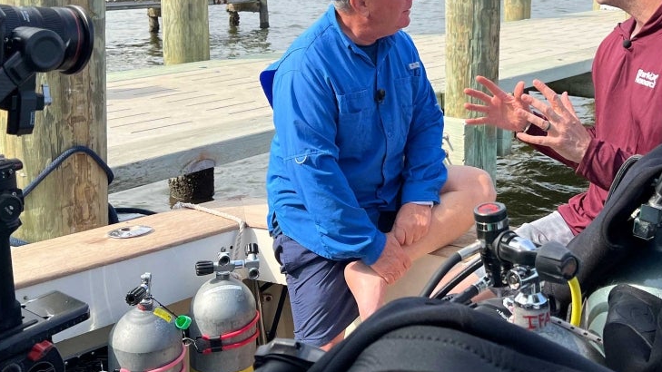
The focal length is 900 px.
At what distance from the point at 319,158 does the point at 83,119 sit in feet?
3.69

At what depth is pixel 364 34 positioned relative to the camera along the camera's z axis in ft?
10.6

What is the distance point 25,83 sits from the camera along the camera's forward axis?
190 cm

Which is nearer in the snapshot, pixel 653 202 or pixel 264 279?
pixel 653 202

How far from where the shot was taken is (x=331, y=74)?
3157 millimetres

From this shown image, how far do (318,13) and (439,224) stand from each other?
23.1 meters

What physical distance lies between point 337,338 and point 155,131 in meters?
3.14

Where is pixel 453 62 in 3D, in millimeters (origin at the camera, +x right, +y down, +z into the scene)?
(776, -784, 5644)

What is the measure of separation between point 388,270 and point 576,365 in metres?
2.05

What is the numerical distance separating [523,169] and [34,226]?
7920 mm

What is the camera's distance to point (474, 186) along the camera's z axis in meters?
3.56

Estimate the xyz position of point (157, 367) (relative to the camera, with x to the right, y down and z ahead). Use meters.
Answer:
(-0.53, 0.55, 2.77)

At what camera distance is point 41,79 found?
363 cm

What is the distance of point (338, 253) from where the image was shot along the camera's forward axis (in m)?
3.08

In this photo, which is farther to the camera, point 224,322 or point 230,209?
point 230,209

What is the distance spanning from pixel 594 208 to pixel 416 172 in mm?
670

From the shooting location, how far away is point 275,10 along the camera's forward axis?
27.3 m

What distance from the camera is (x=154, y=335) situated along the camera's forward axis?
2746mm

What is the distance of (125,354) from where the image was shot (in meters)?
2.75

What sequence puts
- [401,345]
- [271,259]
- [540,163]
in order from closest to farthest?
1. [401,345]
2. [271,259]
3. [540,163]

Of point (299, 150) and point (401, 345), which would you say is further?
point (299, 150)

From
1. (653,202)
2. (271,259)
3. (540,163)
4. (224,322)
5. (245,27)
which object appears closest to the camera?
(653,202)

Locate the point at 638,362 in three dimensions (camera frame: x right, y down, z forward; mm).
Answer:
(569, 327, 1645)
